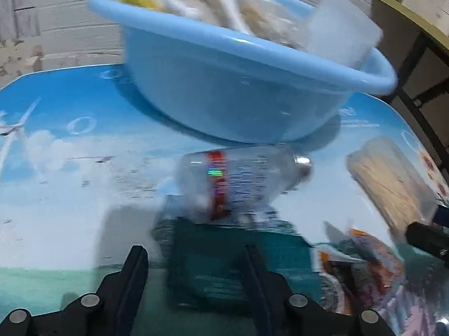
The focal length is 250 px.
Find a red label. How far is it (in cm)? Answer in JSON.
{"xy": [218, 187], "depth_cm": 12.3}
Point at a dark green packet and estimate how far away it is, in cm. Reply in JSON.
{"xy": [223, 266], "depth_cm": 12.2}
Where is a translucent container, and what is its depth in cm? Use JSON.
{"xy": [342, 31], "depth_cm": 14.4}
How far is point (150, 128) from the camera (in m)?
0.185
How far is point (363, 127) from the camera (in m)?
0.246
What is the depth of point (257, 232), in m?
0.138
